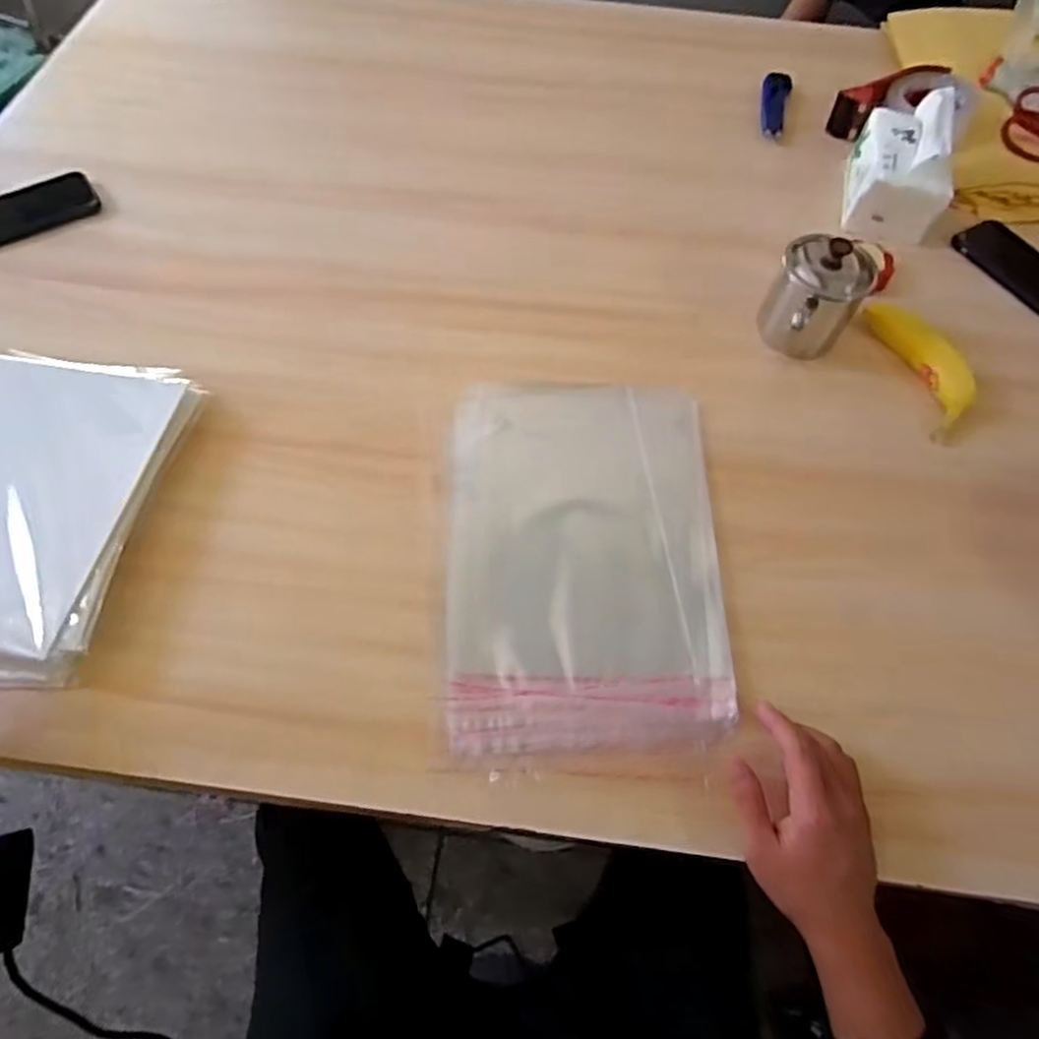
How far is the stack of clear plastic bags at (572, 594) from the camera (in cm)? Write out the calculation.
Edges: (590, 386), (590, 749)
Physical size: about 32.0 cm
Size in pixels = 749 - 386 = 363 px
Focal length: about 660 px
Depth = focal length * physical size / size in pixels = 660 * 32.0 / 363 = 58.2 cm
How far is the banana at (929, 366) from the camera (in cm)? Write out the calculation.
Edges: (871, 301), (952, 431)
Physical size: about 15.9 cm
Size in pixels = sqrt((952 - 871)^2 + (431 - 301)^2) = 153 px
Depth = focal length * physical size / size in pixels = 660 * 15.9 / 153 = 68.6 cm
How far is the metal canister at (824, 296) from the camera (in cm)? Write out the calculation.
Edges: (844, 236), (791, 358)
Physical size: about 13.2 cm
Size in pixels = sqrt((844 - 791)^2 + (358 - 236)^2) = 133 px
Depth = focal length * physical size / size in pixels = 660 * 13.2 / 133 = 65.5 cm
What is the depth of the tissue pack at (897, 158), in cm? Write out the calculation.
Edges: (895, 110), (895, 248)
Physical size: about 16.3 cm
Size in pixels = 248 - 110 = 138 px
Depth = focal length * physical size / size in pixels = 660 * 16.3 / 138 = 78.0 cm
